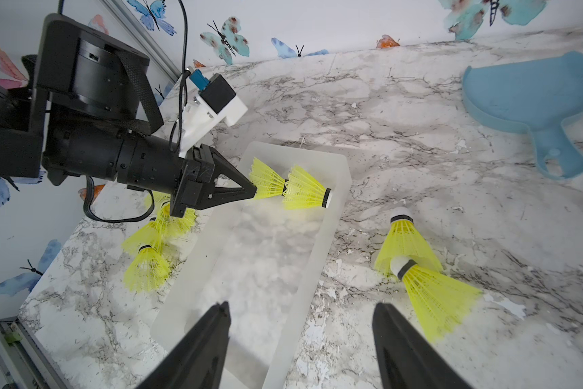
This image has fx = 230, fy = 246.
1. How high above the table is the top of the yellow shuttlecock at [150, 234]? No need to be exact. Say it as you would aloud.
five centimetres
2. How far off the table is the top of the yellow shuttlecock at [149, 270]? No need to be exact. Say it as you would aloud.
five centimetres
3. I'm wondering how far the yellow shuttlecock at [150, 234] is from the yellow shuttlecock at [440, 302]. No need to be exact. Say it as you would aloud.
forty-three centimetres
